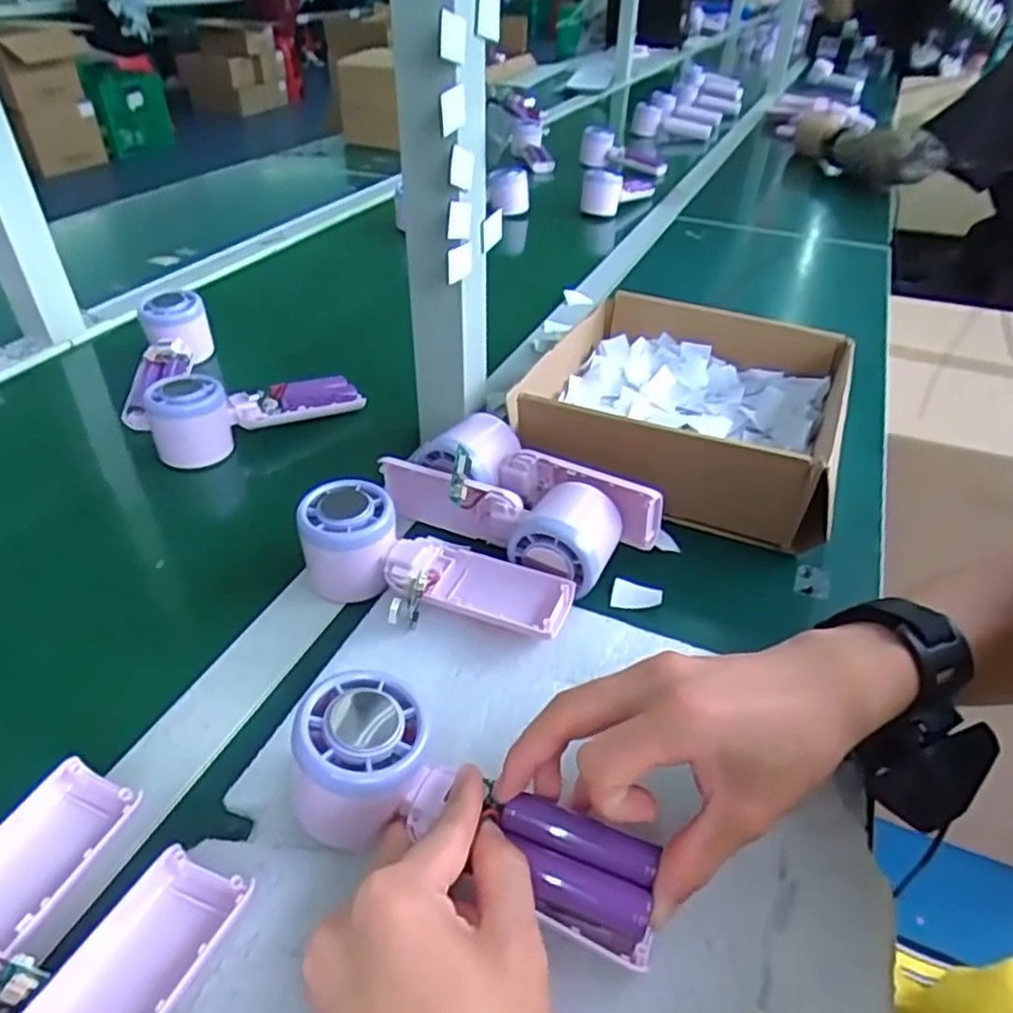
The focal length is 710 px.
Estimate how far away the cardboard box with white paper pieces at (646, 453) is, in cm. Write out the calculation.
Endpoints: (506, 394), (839, 464)
Actual size ≈ 26.4 cm
Apparent size = √((839 − 506)² + (464 − 394)²) = 340 px
Depth = focal length × actual size / apparent size = 710 × 26.4 / 340 = 55.1 cm
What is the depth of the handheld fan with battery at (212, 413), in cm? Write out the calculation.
Endpoints: (155, 451), (353, 385)
Actual size ≈ 16.7 cm
Apparent size = √((353 − 155)² + (451 − 385)²) = 209 px
Depth = focal length × actual size / apparent size = 710 × 16.7 / 209 = 56.7 cm
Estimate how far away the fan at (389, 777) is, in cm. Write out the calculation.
Endpoints: (290, 733), (651, 881)
Actual size ≈ 16.3 cm
Apparent size = √((651 − 290)² + (881 − 733)²) = 390 px
Depth = focal length × actual size / apparent size = 710 × 16.3 / 390 = 29.7 cm
